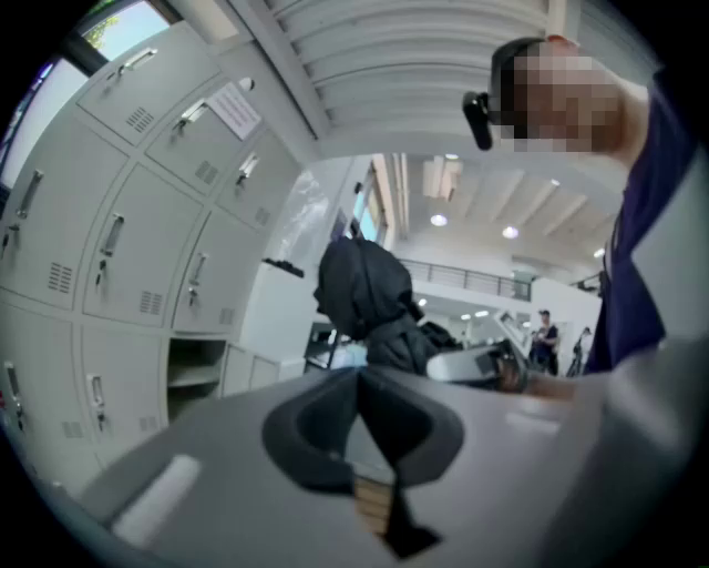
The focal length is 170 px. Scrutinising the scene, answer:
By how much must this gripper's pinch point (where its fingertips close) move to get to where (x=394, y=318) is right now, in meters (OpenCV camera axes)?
(0.028, -0.021, 0.040)

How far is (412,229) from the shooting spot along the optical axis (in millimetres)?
6880

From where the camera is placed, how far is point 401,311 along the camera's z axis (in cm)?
14.8

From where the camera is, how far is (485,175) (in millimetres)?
3782

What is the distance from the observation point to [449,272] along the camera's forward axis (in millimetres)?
6274

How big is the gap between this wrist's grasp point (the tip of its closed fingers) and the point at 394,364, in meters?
0.049

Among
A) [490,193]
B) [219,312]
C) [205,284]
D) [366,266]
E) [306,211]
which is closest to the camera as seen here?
[366,266]

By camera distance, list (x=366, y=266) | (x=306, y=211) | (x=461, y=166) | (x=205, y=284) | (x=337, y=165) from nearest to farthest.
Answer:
(x=366, y=266)
(x=205, y=284)
(x=306, y=211)
(x=337, y=165)
(x=461, y=166)

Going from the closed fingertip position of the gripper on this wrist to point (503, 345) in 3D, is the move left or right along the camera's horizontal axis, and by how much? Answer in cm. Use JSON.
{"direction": "right", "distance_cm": 15.9}

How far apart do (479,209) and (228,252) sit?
7299 mm

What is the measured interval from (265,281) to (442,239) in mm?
7342

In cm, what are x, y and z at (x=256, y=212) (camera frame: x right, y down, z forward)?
(-42.3, -30.5, 62.1)

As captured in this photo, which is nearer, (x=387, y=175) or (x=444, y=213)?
(x=387, y=175)

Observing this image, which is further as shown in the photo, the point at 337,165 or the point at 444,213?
the point at 444,213

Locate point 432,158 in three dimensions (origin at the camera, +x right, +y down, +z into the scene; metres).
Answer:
(2.127, -3.487, 3.754)

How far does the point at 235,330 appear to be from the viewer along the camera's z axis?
0.614 meters

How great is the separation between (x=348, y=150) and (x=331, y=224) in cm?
91.5

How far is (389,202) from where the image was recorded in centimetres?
512.3

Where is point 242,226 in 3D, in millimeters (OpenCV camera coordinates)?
(-452, -227, 572)

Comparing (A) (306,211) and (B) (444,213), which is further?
(B) (444,213)

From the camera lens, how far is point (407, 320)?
15.3cm

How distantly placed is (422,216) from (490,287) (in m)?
4.017

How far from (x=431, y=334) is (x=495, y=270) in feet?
26.118

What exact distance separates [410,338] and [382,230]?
6438 millimetres

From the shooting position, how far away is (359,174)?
251.4 cm

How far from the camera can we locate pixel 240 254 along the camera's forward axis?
594 millimetres

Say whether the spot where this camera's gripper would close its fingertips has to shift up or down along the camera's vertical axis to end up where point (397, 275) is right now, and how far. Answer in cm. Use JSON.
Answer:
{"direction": "up", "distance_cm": 6.1}
